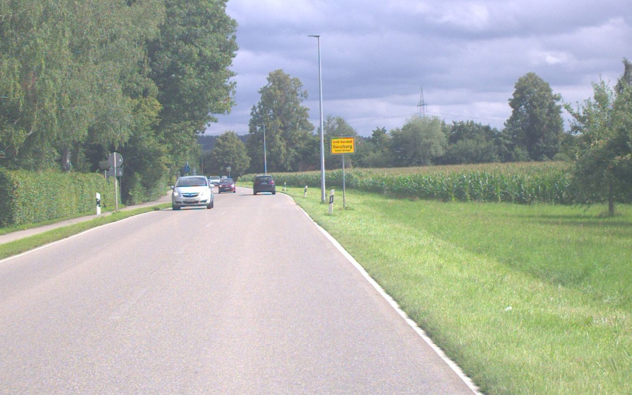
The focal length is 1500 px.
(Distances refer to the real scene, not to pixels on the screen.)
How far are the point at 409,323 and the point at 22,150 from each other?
203ft

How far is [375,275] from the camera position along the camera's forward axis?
21.6 m

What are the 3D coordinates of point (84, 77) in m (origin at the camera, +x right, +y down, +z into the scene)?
(-10.87, -5.56, 70.00)

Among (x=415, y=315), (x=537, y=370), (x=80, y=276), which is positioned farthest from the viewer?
(x=80, y=276)

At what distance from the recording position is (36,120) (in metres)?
70.9

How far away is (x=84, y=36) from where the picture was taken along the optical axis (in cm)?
7499

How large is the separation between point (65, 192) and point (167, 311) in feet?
186

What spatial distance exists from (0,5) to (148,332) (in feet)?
181

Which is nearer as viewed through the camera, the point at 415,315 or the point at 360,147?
the point at 415,315

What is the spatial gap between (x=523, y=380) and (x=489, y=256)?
55.6 ft

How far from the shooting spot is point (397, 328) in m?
14.2

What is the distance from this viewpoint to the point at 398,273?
20.9 metres

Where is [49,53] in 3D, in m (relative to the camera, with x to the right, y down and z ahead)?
(-11.89, -6.36, 66.53)

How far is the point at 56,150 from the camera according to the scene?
76913 mm

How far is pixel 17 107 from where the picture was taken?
7525 cm

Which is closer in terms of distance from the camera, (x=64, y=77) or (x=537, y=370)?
(x=537, y=370)

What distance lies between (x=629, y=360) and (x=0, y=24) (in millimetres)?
57930

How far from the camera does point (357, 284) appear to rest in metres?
19.9

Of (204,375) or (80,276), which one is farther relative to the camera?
(80,276)

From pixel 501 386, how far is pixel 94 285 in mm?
10323

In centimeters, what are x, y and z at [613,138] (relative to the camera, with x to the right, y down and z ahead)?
(1046, -205, 5289)

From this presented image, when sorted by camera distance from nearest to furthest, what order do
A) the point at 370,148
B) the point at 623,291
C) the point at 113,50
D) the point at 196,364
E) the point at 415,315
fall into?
the point at 196,364
the point at 415,315
the point at 623,291
the point at 370,148
the point at 113,50

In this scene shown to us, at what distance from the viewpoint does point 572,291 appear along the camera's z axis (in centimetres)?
1988
